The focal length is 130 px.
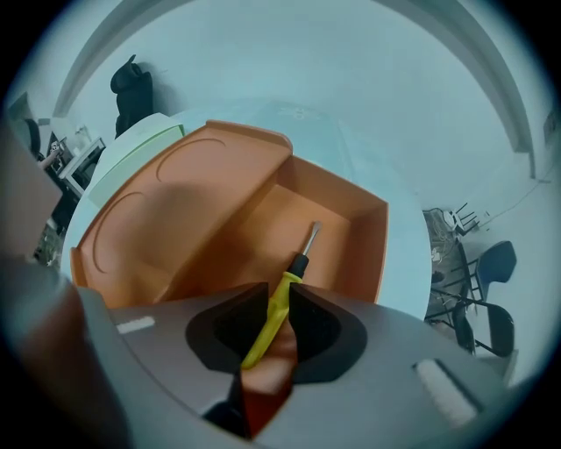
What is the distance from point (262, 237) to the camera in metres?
0.157

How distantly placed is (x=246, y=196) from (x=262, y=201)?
0.239ft

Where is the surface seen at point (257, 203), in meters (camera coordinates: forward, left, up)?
(0.173, 0.031, 0.023)

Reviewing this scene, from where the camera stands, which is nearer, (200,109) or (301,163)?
(301,163)

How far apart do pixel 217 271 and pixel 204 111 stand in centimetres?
60.4

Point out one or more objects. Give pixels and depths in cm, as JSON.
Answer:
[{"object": "orange box", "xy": [372, 255], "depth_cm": 11.4}]

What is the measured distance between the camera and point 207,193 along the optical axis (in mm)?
105

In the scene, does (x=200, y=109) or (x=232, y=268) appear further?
(x=200, y=109)

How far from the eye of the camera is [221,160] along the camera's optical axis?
0.411 feet

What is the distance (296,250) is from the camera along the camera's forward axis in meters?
0.153

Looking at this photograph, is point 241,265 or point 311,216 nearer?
point 241,265

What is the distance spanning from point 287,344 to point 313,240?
0.389ft

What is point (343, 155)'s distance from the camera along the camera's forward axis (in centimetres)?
27.5

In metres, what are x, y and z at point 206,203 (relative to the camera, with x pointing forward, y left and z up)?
(0.100, 0.061, 0.014)

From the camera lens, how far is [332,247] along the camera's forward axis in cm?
15.8

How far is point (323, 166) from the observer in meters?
0.247

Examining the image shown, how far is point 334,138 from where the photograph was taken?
1.037ft

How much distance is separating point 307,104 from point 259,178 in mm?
668
